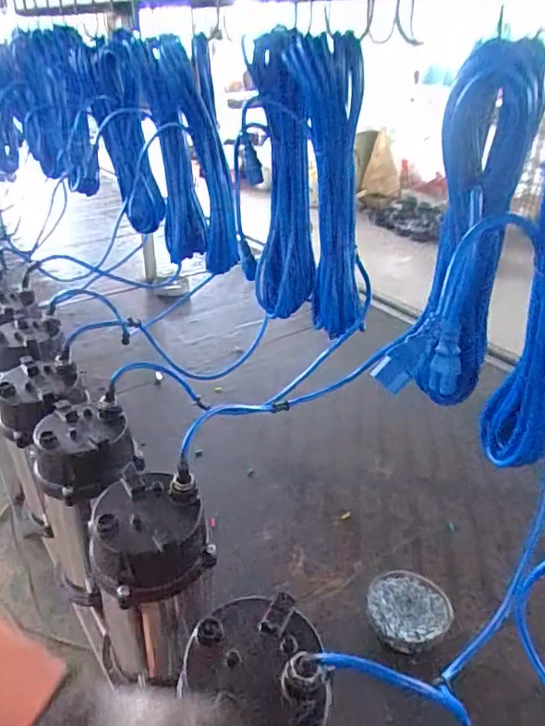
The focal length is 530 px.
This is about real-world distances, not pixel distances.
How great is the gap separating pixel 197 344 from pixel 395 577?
779 millimetres

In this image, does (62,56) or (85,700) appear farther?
(62,56)

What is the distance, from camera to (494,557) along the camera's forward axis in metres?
0.819

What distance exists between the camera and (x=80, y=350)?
1.366m

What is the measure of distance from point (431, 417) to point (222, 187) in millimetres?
591

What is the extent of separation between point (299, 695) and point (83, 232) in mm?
2082

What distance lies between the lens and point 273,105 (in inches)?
25.44

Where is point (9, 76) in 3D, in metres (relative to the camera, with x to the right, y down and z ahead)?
(-0.680, -0.742, 1.379)

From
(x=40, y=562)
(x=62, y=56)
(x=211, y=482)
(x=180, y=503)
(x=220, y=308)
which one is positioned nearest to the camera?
(x=180, y=503)

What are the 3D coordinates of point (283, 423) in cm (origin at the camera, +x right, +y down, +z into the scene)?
(2.1, 12.1, 106.6)

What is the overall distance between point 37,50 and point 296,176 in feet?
2.798

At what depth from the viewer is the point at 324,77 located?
598mm

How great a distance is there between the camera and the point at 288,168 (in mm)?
700

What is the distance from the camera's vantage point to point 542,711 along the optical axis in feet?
2.078

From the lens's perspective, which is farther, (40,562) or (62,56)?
(40,562)

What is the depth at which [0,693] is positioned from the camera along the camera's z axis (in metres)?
0.338

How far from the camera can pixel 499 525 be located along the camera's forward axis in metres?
0.854

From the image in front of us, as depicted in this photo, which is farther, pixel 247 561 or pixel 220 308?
pixel 220 308

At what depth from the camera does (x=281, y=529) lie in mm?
856

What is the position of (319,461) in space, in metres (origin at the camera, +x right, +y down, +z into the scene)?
(0.086, 0.181, 0.983)

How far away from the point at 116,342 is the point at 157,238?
33.1cm

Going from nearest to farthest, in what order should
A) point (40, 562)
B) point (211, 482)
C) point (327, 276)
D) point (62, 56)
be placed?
point (327, 276) → point (211, 482) → point (62, 56) → point (40, 562)

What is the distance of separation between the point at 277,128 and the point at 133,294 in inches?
41.68
